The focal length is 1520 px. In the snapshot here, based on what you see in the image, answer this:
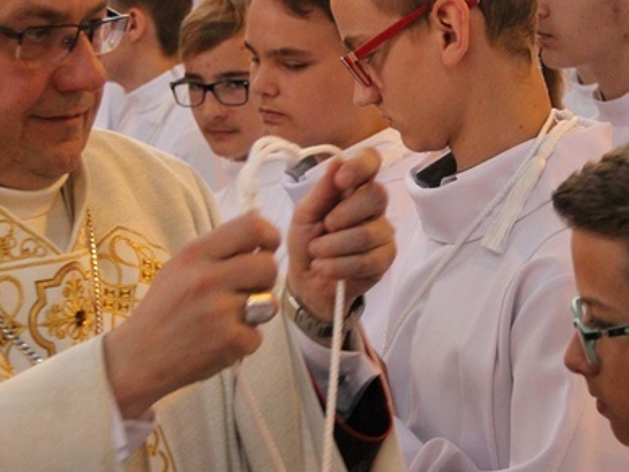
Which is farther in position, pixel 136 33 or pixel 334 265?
pixel 136 33

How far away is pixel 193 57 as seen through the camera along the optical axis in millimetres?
5118

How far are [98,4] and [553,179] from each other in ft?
2.94

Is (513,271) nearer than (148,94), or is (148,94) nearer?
(513,271)

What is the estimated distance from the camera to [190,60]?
5.13 metres

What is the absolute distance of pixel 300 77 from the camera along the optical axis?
394cm

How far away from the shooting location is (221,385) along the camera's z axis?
2.59 meters

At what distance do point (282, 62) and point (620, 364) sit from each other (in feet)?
6.26

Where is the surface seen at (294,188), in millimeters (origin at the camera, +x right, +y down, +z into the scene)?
(-51, -118, 3864)

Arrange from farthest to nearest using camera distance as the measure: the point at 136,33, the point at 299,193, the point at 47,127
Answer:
the point at 136,33, the point at 299,193, the point at 47,127

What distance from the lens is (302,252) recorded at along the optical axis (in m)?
2.37

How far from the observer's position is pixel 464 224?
2.95 meters

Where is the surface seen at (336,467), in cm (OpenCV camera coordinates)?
(3, 37, 243)

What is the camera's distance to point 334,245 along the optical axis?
228 centimetres

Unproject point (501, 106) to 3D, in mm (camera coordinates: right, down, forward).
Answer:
(360, -250, 2920)

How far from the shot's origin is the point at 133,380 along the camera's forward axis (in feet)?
7.12

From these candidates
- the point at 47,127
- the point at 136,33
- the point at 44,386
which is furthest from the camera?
the point at 136,33

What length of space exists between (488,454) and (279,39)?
4.87ft

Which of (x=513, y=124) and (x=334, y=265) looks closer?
(x=334, y=265)

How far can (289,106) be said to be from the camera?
3951 millimetres

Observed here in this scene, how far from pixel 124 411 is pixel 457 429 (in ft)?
2.91

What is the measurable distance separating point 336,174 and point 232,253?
0.79ft

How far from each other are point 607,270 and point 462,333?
2.03 ft
